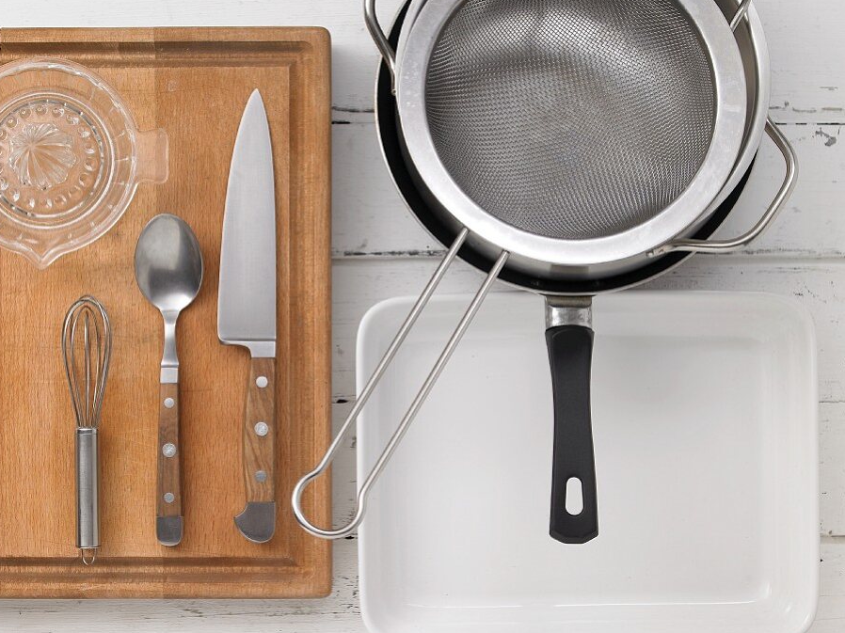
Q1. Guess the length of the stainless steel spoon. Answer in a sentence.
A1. That's around 20.7 cm.

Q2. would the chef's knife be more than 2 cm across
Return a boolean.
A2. true

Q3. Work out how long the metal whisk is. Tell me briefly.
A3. Estimated 17.1 cm.

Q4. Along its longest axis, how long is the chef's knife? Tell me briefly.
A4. 28.2 cm.

